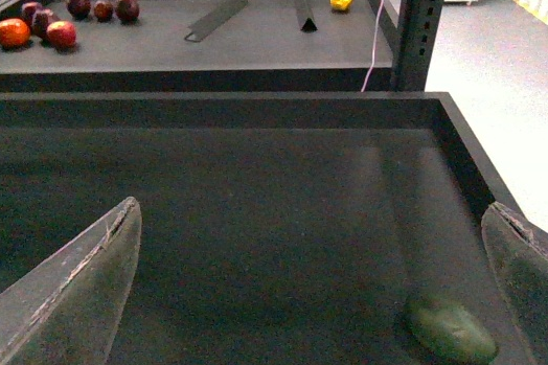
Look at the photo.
The in-plane displacement between the gripper axis and the green fruit seen at [451, 331] amounts to 17.3 centimetres to the right and 33.5 centimetres down.
The fingertips would draw level with the green fruit seen at [451, 331] after a forward move of 18.9 centimetres.
